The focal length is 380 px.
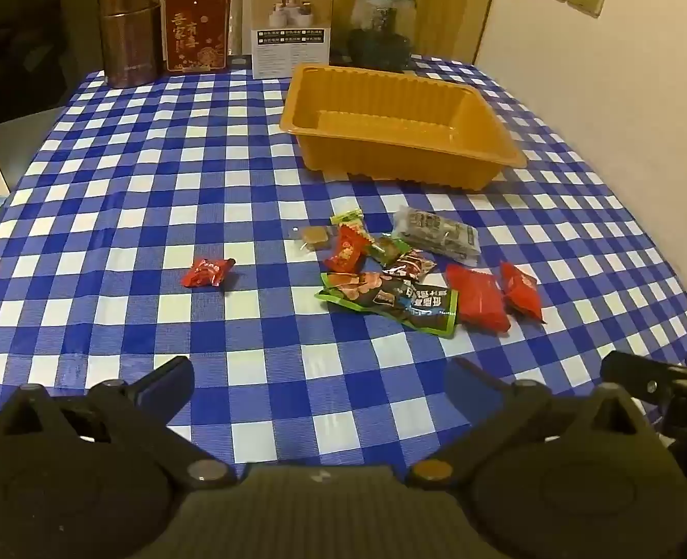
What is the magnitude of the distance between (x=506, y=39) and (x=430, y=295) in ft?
2.29

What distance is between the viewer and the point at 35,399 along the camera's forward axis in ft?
0.22

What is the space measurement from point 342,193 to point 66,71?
745 millimetres

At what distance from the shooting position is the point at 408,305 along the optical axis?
0.974ft

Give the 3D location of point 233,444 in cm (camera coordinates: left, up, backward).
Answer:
(7.0, -10.8, -22.6)

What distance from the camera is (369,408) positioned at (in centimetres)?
25.6

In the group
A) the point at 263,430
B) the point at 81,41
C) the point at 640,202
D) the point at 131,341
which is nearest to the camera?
the point at 263,430

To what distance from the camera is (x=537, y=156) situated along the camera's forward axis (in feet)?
1.74

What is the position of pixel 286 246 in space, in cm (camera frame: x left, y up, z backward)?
(5.2, 3.0, -34.5)

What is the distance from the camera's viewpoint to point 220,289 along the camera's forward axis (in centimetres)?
30.2

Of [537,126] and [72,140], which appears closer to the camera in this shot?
[72,140]

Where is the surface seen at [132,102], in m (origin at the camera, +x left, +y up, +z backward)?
(0.328, 0.278, -0.487)

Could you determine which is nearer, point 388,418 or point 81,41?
point 388,418

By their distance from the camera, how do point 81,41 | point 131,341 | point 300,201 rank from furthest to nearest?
point 81,41 → point 300,201 → point 131,341

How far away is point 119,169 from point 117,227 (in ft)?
0.34

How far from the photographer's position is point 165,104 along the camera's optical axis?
0.49m

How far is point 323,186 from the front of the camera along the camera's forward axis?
407 millimetres

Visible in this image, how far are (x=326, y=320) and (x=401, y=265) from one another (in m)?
0.08

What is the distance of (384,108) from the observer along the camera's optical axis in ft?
1.70

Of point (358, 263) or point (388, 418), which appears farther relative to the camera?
point (358, 263)

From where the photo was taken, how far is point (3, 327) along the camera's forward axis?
232mm

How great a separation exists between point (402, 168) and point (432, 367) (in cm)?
22.7

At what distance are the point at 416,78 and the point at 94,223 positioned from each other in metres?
0.46
